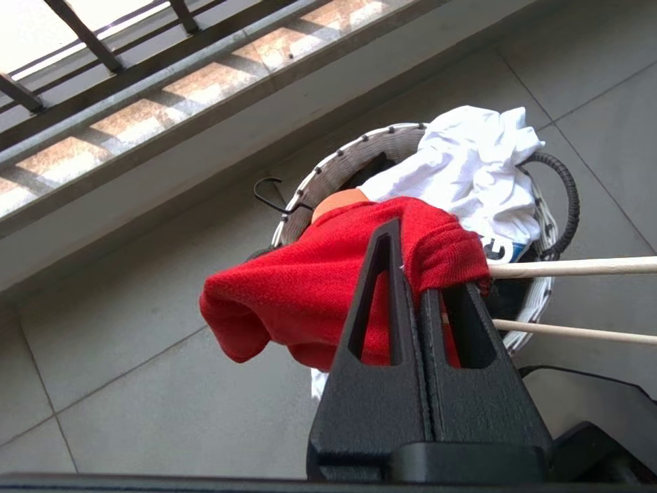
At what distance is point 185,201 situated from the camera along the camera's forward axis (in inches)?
37.41

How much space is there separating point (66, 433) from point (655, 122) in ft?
4.511

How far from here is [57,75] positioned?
27.02 inches

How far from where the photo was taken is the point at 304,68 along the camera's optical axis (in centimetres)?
74.3

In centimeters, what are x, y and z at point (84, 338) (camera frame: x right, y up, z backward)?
(-49.5, -18.8, -94.4)

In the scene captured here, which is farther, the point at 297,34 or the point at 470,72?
the point at 470,72

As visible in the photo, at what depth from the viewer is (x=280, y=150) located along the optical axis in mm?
956

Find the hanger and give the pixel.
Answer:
(614,263)

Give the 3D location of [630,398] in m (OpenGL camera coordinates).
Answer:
(0.422, -0.213, -0.581)

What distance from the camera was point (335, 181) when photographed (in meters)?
0.649

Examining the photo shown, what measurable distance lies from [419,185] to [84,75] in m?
0.520

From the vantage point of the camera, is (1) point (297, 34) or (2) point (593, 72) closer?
(1) point (297, 34)

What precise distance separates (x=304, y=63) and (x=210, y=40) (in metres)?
0.148

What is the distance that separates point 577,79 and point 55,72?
995 mm

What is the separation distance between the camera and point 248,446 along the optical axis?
86.0cm

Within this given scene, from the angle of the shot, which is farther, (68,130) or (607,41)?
(607,41)

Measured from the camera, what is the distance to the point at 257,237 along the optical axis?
952 millimetres

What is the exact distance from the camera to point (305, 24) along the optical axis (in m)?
0.737
